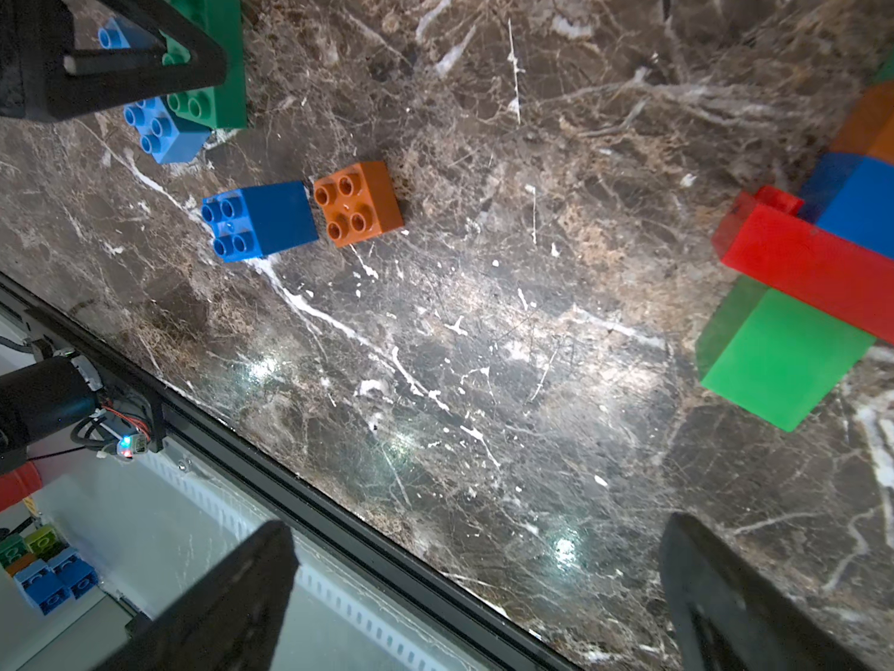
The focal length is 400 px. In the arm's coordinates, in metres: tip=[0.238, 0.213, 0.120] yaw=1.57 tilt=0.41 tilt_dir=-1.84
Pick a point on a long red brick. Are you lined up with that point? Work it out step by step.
Long red brick: at (850, 283)
Going straight down, the gripper lands at: (575, 344)
Offset right in the image: about 0.082 m
Offset up in the image: about 0.048 m
Image right, in the arm's axes = (cos(yaw), sin(yaw)) = (cos(1.57), sin(1.57)) = (0.001, 1.000)
Image up, in the arm's axes = (-sin(yaw), cos(yaw)) = (-1.000, 0.001)
Move = offset right * image right + offset up * image up = 0.082 * (0.001, 1.000) + 0.048 * (-1.000, 0.001) = (-0.048, 0.082) m
New position = tip + move = (0.238, 0.213) + (-0.048, 0.082) = (0.190, 0.295) m
Length of the move = sqrt((-0.048)^2 + 0.082^2) = 0.095 m
Lined up (within 0.02 m)? 0.095 >= 0.02, so no
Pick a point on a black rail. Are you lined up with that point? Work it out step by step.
Black rail: at (305, 512)
Going straight down, the gripper lands at: (575, 344)
Offset right in the image: about -0.212 m
Offset up in the image: about -0.187 m
Image right, in the arm's axes = (cos(yaw), sin(yaw)) = (cos(1.57), sin(1.57)) = (0.001, 1.000)
Image up, in the arm's axes = (-sin(yaw), cos(yaw)) = (-1.000, 0.001)
Move = offset right * image right + offset up * image up = -0.212 * (0.001, 1.000) + (-0.187) * (-1.000, 0.001) = (0.187, -0.212) m
New position = tip + move = (0.238, 0.213) + (0.187, -0.212) = (0.425, 0.001) m
Length of the move = sqrt(0.187^2 + (-0.212)^2) = 0.283 m
Lined up (within 0.02 m)? 0.283 >= 0.02, so no
